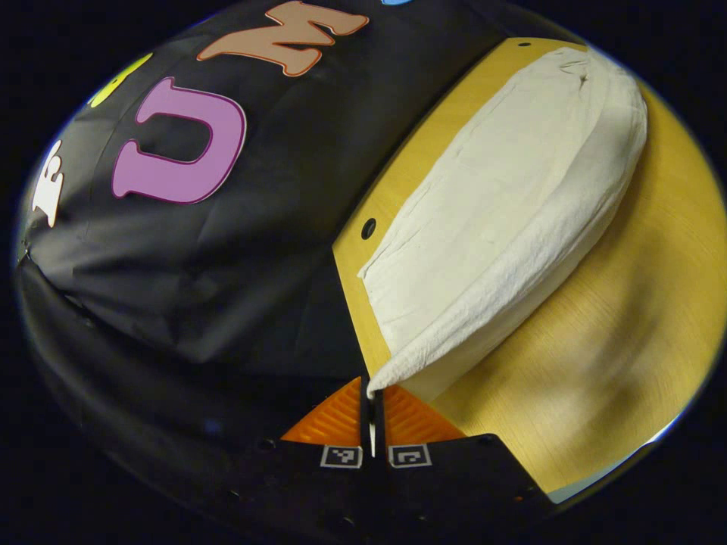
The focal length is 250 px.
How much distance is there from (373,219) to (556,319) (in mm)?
425

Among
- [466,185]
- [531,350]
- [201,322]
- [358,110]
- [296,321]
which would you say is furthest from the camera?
[296,321]

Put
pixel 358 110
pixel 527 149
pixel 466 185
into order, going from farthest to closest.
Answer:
pixel 358 110, pixel 466 185, pixel 527 149

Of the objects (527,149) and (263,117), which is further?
(263,117)

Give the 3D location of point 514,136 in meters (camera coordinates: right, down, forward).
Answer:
(0.206, -0.217, 0.236)

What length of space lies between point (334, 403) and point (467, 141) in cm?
43.1

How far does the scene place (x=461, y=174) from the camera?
0.32 metres

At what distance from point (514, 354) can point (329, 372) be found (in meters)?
0.65

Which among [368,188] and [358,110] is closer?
[358,110]

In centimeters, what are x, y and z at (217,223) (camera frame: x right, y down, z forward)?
(-29.5, -11.3, 41.7)

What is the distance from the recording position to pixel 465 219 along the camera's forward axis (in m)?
0.29

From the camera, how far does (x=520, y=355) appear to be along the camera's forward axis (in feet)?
0.57

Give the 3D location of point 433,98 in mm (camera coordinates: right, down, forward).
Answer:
(166, -490, 429)

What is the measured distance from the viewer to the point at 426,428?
0.259 ft

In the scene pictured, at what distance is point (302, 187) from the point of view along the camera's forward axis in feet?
1.50

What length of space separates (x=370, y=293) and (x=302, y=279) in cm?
26.4

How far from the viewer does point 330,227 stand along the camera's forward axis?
57.7 centimetres

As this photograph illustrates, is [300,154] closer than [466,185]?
No

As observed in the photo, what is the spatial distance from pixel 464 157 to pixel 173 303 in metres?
0.69

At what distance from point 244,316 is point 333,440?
57.8 cm

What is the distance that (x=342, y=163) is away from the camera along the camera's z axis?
1.515 feet

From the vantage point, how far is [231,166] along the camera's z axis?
0.36 meters

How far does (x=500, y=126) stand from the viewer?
26.2 centimetres
